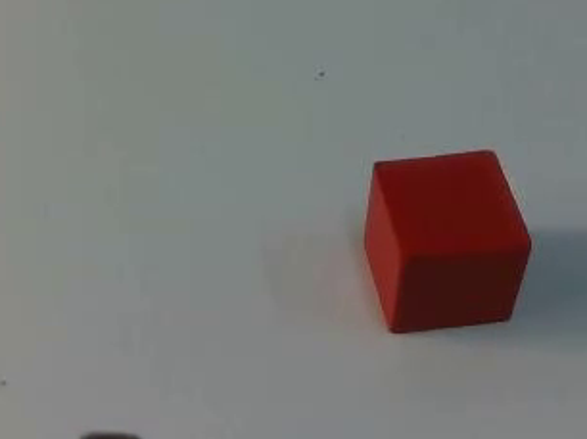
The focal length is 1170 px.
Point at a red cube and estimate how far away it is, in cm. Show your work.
Location: (449, 240)
Edges: (437, 155), (456, 326)
Size in the image = sqrt((456 - 437)^2 + (326 - 155)^2) = 172 px
Physical size: about 6.8 cm
Depth = focal length * physical size / size in the image = 1170 * 6.8 / 172 = 46.3 cm
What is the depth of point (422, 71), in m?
0.56
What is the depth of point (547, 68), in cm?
56.2
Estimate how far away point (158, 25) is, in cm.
59.1
